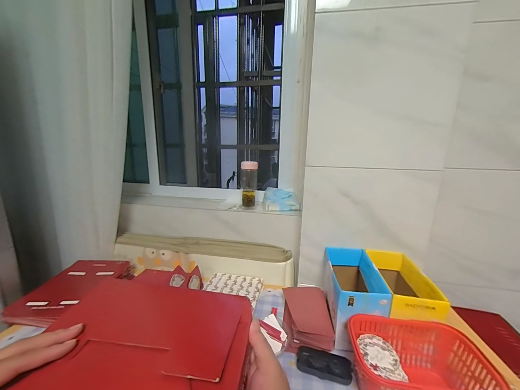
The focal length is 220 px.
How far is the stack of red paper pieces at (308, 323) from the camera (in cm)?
60.7
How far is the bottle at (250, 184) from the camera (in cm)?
88.0
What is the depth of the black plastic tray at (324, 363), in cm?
48.7
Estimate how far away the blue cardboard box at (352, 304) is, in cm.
61.7
